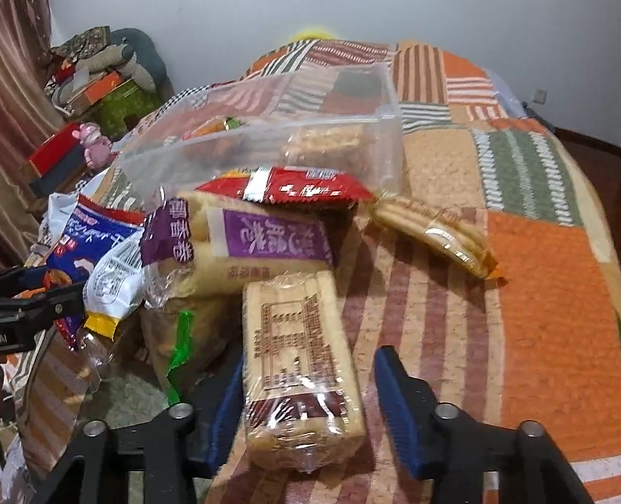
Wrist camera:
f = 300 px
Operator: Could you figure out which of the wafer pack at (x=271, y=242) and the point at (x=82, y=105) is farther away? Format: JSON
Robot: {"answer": "point at (x=82, y=105)"}
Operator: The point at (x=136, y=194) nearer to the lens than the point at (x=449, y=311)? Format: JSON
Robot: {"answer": false}
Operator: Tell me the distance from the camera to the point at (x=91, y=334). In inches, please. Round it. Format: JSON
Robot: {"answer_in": 6}
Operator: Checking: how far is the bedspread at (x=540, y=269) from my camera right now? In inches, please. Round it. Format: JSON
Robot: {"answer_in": 6}
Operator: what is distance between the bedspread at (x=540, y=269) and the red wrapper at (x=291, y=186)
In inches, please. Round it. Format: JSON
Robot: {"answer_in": 7}
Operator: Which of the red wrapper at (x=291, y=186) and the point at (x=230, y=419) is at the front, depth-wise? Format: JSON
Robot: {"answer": "point at (x=230, y=419)"}
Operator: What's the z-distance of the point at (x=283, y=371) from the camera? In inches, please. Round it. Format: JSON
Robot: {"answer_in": 4}
